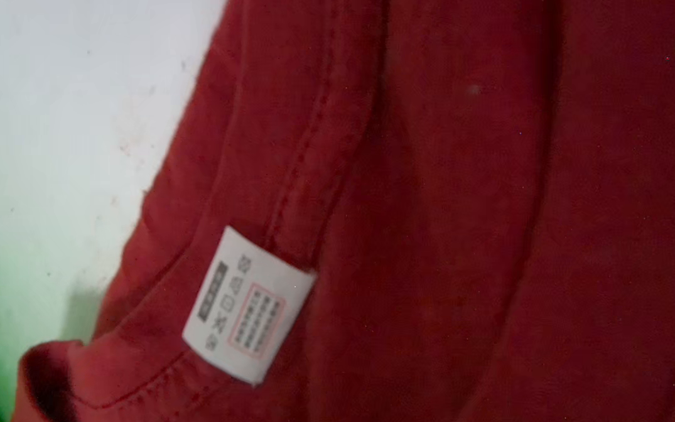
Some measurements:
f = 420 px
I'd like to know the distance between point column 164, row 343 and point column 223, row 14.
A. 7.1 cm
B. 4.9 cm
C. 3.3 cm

A

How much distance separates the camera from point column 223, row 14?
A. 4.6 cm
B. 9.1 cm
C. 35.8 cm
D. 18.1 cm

B

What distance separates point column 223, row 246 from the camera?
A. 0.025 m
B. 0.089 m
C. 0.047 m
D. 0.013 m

B

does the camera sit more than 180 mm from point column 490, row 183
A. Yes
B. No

B

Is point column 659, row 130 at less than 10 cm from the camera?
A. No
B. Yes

B

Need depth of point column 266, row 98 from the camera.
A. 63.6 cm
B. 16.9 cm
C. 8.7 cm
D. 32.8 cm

C

